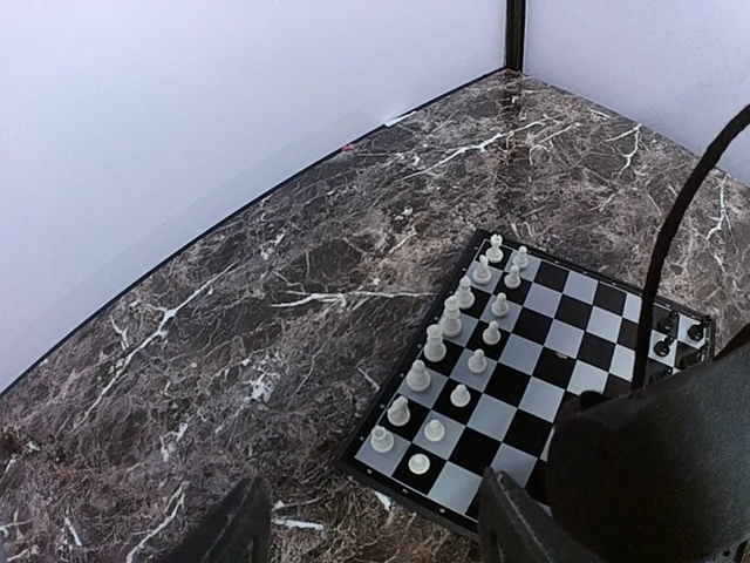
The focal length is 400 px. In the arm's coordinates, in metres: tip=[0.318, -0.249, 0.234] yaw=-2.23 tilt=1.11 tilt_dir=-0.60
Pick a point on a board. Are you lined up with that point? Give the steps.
Board: at (568, 325)
Where the gripper would land if it went straight down: (409, 540)
Error right in the image: about 0.156 m
Error up in the image: about 0.165 m
Image right, in the arm's axes = (cos(yaw), sin(yaw)) = (cos(-2.23), sin(-2.23)) = (-0.612, -0.790)
Image up, in the arm's axes = (-sin(yaw), cos(yaw)) = (0.790, -0.612)
Move = error right * image right + error up * image up = 0.156 * (-0.612, -0.790) + 0.165 * (0.790, -0.612) = (0.035, -0.224) m
New position = tip + move = (0.318, -0.249) + (0.035, -0.224) = (0.353, -0.473) m
Length of the move = sqrt(0.035^2 + (-0.224)^2) = 0.227 m
Lined up (within 0.02 m)? 0.227 >= 0.02, so no
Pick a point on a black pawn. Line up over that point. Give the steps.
Black pawn: at (662, 346)
Where the gripper would land if it went straight down: (409, 540)
Error right in the image: about 0.245 m
Error up in the image: about 0.126 m
Image right, in the arm's axes = (cos(yaw), sin(yaw)) = (cos(-2.23), sin(-2.23)) = (-0.612, -0.790)
Image up, in the arm's axes = (-sin(yaw), cos(yaw)) = (0.790, -0.612)
Move = error right * image right + error up * image up = 0.245 * (-0.612, -0.790) + 0.126 * (0.790, -0.612) = (-0.050, -0.271) m
New position = tip + move = (0.318, -0.249) + (-0.050, -0.271) = (0.268, -0.520) m
Length of the move = sqrt((-0.050)^2 + (-0.271)^2) = 0.276 m
Lined up already (within 0.02 m)? 0.276 >= 0.02, so no
